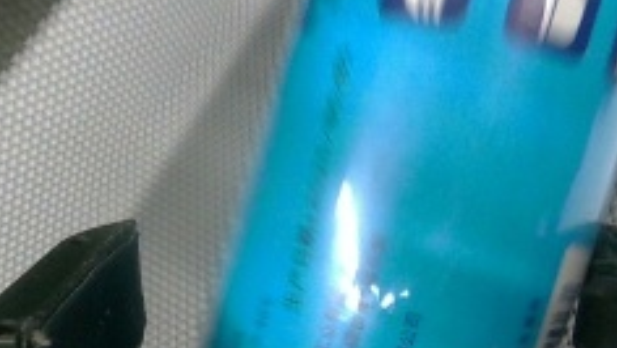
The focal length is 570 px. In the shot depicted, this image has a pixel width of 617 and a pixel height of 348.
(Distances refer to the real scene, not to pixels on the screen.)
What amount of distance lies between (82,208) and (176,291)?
0.181 feet

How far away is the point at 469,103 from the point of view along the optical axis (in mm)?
83

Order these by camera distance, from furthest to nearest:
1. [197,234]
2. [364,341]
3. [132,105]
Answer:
1. [132,105]
2. [197,234]
3. [364,341]

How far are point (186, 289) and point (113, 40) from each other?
0.120 meters

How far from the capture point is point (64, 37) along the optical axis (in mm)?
259

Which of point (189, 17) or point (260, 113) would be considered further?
point (189, 17)

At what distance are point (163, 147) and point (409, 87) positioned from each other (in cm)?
16.1

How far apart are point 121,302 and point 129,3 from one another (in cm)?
20.9

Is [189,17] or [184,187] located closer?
[184,187]

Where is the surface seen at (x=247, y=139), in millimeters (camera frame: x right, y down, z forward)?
(-24, -13, 221)

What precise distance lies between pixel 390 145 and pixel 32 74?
220mm

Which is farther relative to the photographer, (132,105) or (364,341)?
(132,105)

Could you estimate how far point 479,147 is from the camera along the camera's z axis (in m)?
0.083

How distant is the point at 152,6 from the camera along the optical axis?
0.258 meters

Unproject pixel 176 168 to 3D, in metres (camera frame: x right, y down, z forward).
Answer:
(-0.052, -0.002, 0.223)

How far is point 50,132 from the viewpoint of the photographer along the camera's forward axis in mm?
240

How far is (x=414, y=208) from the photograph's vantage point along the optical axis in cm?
8.3

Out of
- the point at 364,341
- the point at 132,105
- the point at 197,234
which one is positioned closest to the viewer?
the point at 364,341

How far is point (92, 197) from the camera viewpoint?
0.736 ft

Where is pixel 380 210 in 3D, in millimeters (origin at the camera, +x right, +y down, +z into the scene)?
(10, 5, 83)

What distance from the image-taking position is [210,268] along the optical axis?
0.665 ft

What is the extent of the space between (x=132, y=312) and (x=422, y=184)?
47 mm

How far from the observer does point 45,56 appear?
257 mm
